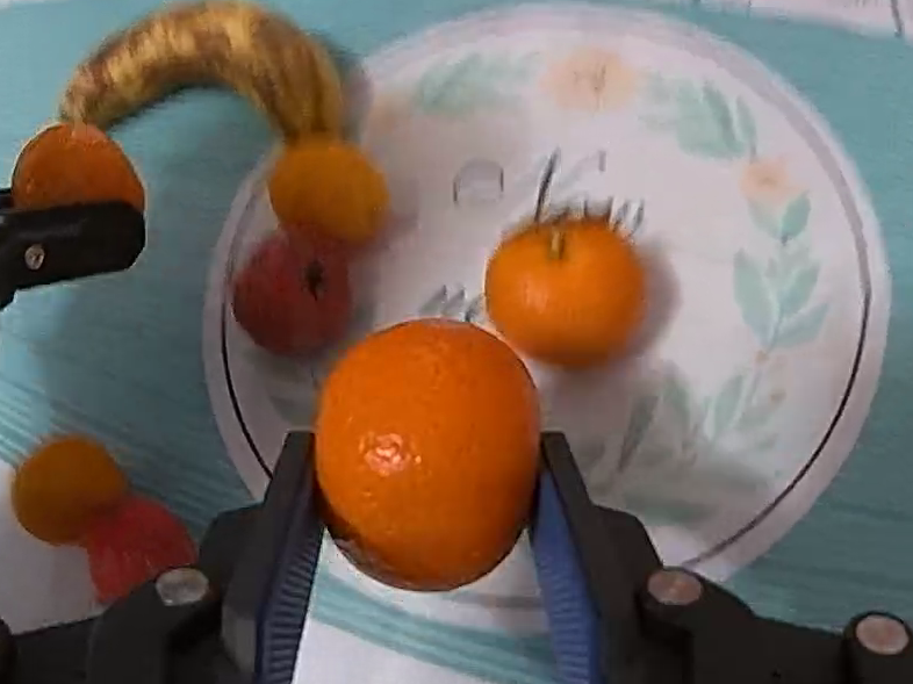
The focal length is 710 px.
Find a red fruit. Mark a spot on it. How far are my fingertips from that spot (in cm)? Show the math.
Where the fingertips would meet: pixel (430, 461), depth: about 12.9 cm
Red fruit: pixel (295, 281), depth: about 18.4 cm
Ahead = object depth - fingertip depth = 18.4 - 12.9 = 5.5 cm
Right of the fingertips: about -3.5 cm
Down from the fingertips: about -3.3 cm
Distance = sqrt(ahead^2 + right^2 + down^2) = sqrt(5.5^2 + (-3.5)^2 + (-3.3)^2) = 7.3 cm
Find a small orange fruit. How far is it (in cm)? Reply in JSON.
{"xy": [424, 429], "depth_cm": 10.6}
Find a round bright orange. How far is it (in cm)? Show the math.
Position in the image: (567, 287)
Edges: (484, 292), (646, 292)
Apparent size = 646 - 484 = 162 px
True size: about 3.9 cm
Depth = focal length * true size / apparent size = 710 * 3.9 / 162 = 17.1 cm
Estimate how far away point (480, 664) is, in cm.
15.0
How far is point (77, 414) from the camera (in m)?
0.212
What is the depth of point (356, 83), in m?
0.254
